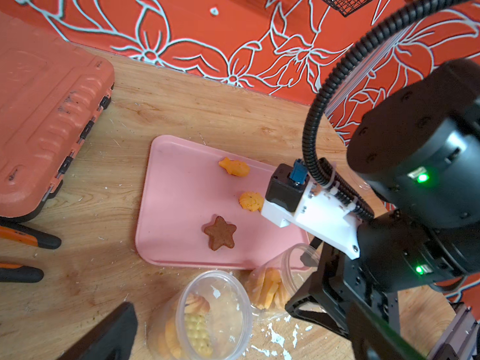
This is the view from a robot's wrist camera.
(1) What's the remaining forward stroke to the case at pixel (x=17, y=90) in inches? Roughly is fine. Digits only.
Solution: 9
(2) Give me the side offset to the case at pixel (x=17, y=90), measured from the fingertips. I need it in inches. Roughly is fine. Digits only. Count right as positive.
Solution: -10
